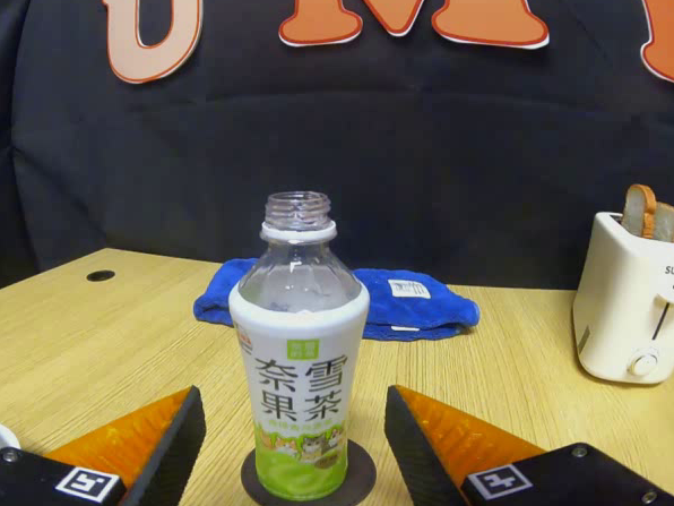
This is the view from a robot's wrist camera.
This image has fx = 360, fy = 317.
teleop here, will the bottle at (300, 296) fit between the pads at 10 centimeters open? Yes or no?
Yes
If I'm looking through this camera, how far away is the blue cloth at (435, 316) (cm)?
36.4 centimeters
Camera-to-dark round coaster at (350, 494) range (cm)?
18.0 centimeters
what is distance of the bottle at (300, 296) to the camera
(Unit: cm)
13.0 centimeters
